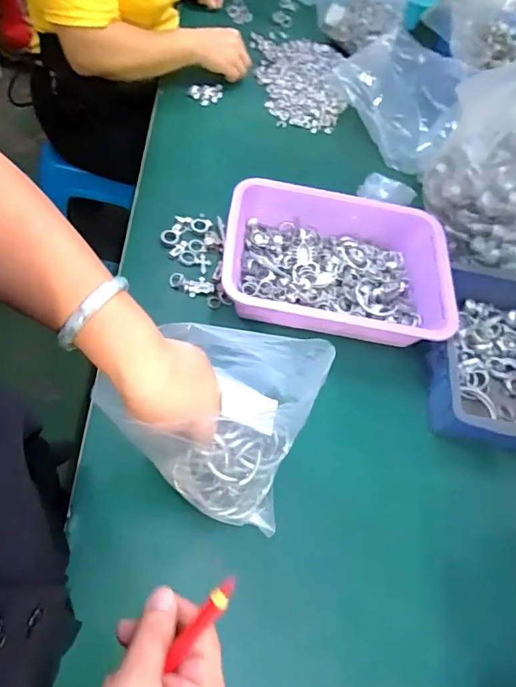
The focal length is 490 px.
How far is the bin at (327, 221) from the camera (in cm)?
68.7
